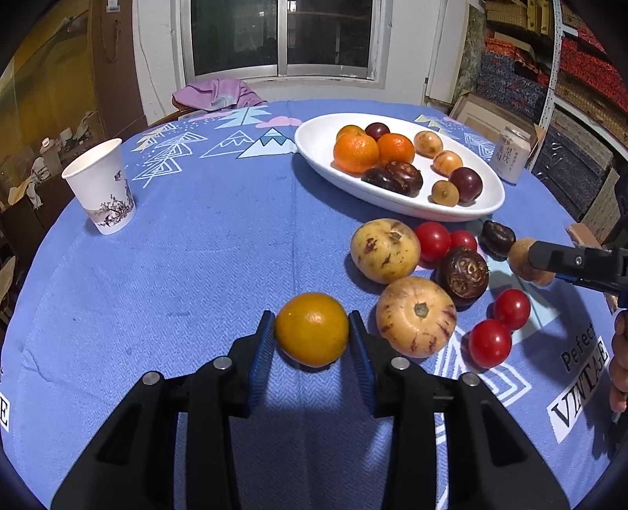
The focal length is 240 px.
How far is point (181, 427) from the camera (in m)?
0.090
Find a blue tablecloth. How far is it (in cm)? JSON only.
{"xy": [196, 274], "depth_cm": 15.7}
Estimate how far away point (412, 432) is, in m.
0.047
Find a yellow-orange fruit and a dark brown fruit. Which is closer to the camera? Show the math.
Yellow-orange fruit: pixel (312, 329), depth ~ 10.1 cm
Dark brown fruit: pixel (463, 276), depth ~ 13.3 cm
Depths: 10.1 < 13.3
Closer: yellow-orange fruit
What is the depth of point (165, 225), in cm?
19.2
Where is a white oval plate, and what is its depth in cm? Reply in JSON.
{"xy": [314, 137], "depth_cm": 26.8}
